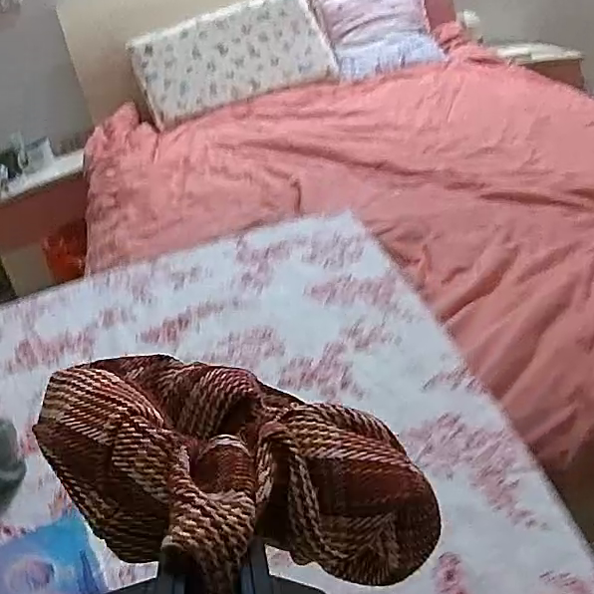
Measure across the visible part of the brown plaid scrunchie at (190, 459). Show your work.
Physical size ~ 9.3 cm
Edges: (34, 428), (419, 566)
Size in pixels = sqrt((419 - 34)**2 + (566 - 428)**2) = 409 px
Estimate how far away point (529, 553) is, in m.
0.200
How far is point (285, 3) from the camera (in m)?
1.819
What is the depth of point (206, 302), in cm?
40.3
